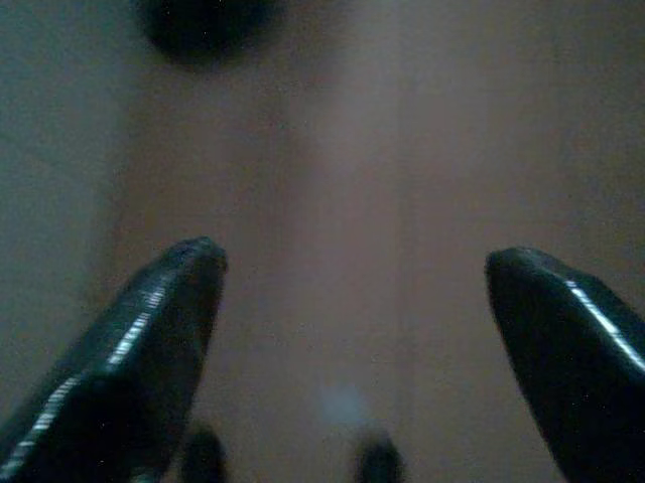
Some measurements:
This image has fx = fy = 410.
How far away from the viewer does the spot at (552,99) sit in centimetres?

Somewhere near 77.9 cm.

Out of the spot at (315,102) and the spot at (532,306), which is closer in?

the spot at (532,306)

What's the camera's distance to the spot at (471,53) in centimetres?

Estimated at 80.7 cm.

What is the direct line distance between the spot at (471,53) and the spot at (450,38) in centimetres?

The distance is about 5.2 cm.

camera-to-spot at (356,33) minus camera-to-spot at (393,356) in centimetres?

I'd say 18.9 cm.

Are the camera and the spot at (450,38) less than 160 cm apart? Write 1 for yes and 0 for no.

1

